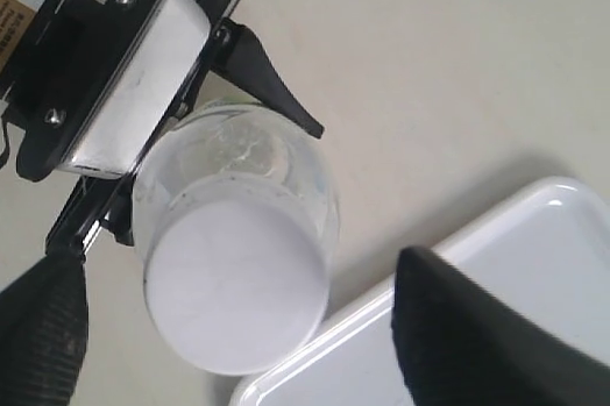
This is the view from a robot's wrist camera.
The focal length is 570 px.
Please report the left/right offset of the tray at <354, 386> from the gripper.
right 6.9 cm
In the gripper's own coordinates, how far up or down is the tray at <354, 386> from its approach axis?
down 18.1 cm
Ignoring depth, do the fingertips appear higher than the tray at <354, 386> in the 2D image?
yes
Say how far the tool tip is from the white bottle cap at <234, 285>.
~0.7 cm
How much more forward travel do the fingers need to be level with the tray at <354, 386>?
~16.0 cm
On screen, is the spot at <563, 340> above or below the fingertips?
below
